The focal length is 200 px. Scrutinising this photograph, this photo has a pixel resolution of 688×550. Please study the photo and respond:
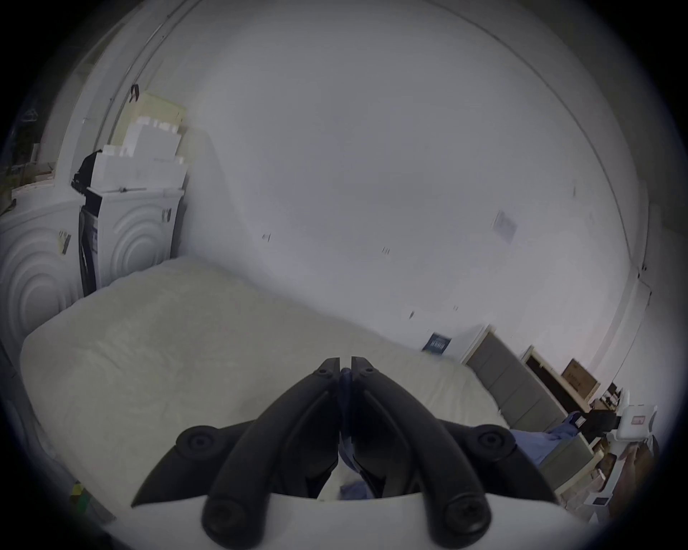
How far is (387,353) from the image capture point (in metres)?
1.03

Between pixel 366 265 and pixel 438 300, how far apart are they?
518mm

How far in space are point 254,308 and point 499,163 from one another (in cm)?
163.2

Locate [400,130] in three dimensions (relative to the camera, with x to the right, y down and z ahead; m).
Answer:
(0.305, -0.788, 0.896)

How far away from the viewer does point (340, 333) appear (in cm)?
103.6

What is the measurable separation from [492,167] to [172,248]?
7.185ft

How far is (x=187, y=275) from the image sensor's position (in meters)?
0.82

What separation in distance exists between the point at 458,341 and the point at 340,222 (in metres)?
1.15

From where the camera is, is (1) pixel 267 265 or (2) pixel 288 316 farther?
(1) pixel 267 265

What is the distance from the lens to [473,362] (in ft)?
3.73

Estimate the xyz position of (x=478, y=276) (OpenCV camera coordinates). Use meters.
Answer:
(0.869, 0.007, 1.138)

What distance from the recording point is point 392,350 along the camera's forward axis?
1.09m

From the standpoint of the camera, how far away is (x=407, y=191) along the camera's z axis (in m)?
1.00

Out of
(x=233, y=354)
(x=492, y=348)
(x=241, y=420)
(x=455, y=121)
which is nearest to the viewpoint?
(x=241, y=420)

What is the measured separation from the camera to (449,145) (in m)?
0.91

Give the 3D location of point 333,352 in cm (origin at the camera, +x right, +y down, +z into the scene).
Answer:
(-4.8, 33.6, 84.8)

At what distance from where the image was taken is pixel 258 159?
3.120 feet

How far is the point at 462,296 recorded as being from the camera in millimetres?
1176

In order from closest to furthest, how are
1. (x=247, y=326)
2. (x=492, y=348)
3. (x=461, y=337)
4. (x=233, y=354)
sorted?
(x=233, y=354) < (x=247, y=326) < (x=492, y=348) < (x=461, y=337)

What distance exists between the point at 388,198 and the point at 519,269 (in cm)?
108.4

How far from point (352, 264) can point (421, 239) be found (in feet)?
1.36

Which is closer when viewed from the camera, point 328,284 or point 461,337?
point 328,284
